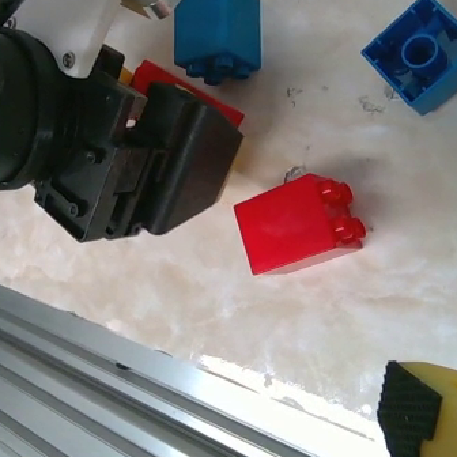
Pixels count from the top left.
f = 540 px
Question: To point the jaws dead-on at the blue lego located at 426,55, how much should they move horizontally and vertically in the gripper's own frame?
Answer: 0.101 m to the right / 0.029 m up

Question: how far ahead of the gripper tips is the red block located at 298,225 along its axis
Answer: 0.117 m

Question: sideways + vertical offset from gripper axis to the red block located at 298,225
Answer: 0.053 m to the right / 0.035 m down

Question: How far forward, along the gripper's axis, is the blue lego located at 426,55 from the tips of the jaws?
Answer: 0.137 m

